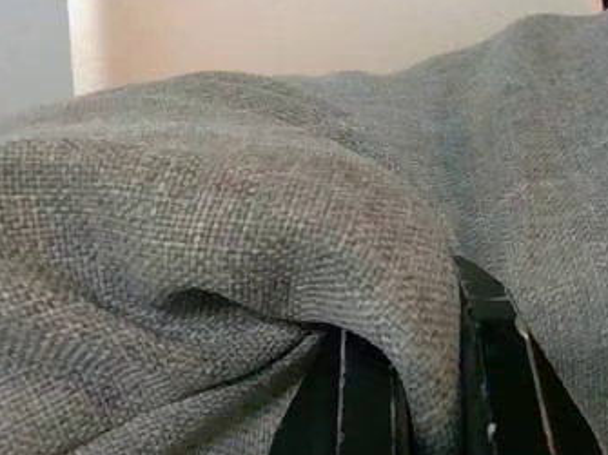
[request] Depth to point column 525, row 314, please.
A) 0.358 m
B) 0.099 m
C) 0.151 m
D) 0.233 m
[reply] B) 0.099 m
[request] what is distance of point column 287, row 374 to the camera
A) 0.054 m
B) 0.094 m
C) 0.165 m
[reply] B) 0.094 m
[request] Does point column 98, row 245 fall at a range of less than 0.069 m from the camera?
A) Yes
B) No
[reply] B) No
[request] Depth to point column 69, row 352, please.
A) 0.148 m
B) 0.085 m
[reply] B) 0.085 m
[request] Is it more than 0.2 m from the camera to point column 592, row 321?
A) No
B) Yes
[reply] A) No
[request] Guess how far point column 579, row 358 is from the lens.
A) 0.060 m
B) 0.094 m
C) 0.147 m
D) 0.230 m
[reply] B) 0.094 m
